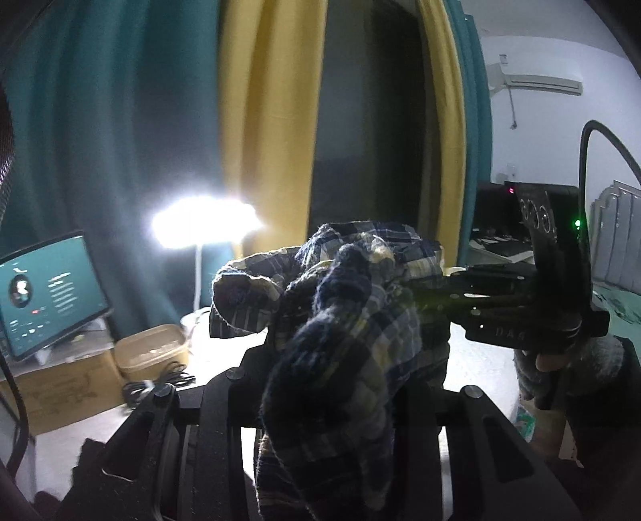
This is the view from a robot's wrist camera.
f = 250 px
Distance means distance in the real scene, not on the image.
| pixel (148, 295) distance from pixel (432, 184) | 1035mm |
| pixel (400, 146) camera distance | 867mm |
| pixel (343, 167) depth from viewpoint | 756mm |
| pixel (205, 324) depth estimate | 448mm |
| viewer distance to pixel (273, 302) | 89mm |
| 3D distance between pixel (273, 302) and pixel (400, 146) | 983mm |
| larger camera distance pixel (148, 295) or pixel (432, 184) | pixel (432, 184) |
